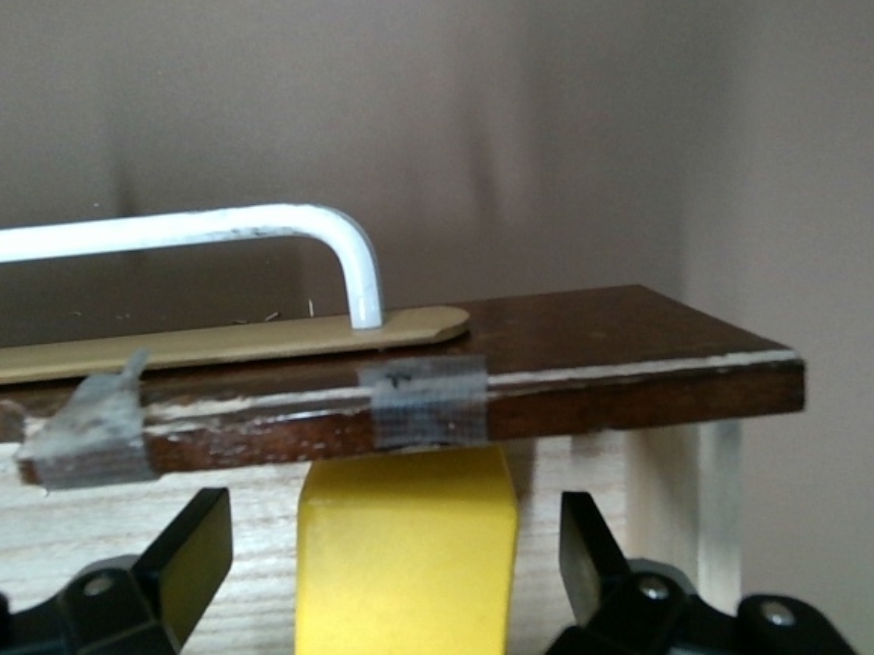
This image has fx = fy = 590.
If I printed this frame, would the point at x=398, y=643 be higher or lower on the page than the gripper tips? lower
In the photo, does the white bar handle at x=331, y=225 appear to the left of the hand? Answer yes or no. yes
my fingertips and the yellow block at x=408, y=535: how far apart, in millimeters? 29 millimeters
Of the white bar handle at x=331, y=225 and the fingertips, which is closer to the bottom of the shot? the fingertips
